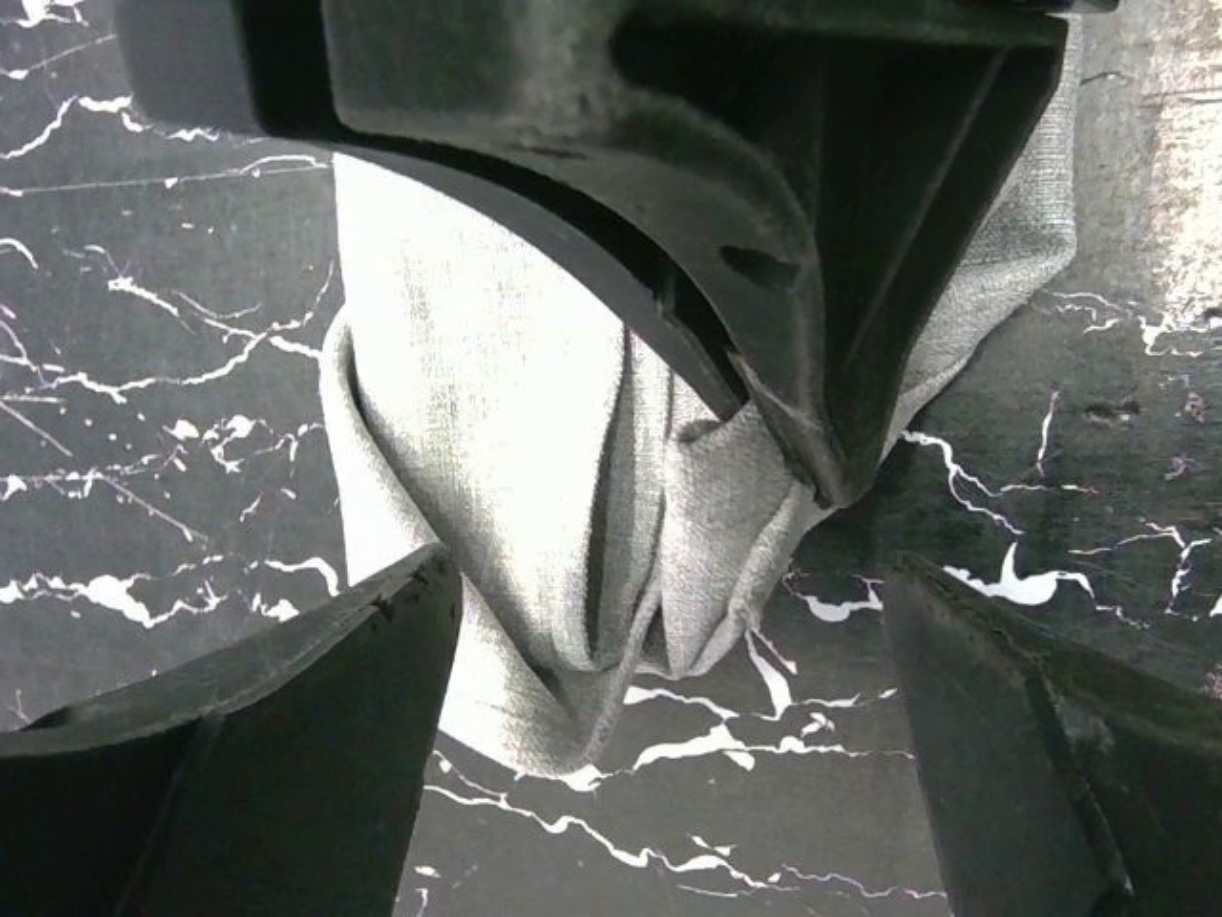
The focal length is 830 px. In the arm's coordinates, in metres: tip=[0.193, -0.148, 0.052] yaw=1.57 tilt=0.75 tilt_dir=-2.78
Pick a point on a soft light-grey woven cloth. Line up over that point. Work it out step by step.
Soft light-grey woven cloth: pixel (531, 449)
Going straight down, the gripper lands at: (688, 547)
Error right in the picture ≈ -0.042 m
Error up in the picture ≈ 0.015 m
Picture right, in the arm's axes = (cos(yaw), sin(yaw)) = (cos(1.57), sin(1.57)) = (0.001, 1.000)
Picture up, in the arm's axes = (-sin(yaw), cos(yaw)) = (-1.000, 0.001)
Move = error right · picture right + error up · picture up = -0.042 · (0.001, 1.000) + 0.015 · (-1.000, 0.001) = (-0.015, -0.042) m
Target = tip + move = (0.193, -0.148) + (-0.015, -0.042) = (0.178, -0.190) m
Length of the move = √((-0.015)² + (-0.042)²) = 0.045 m
Lined up before the move (within 0.02 m)? 0.045 ≥ 0.02, so no
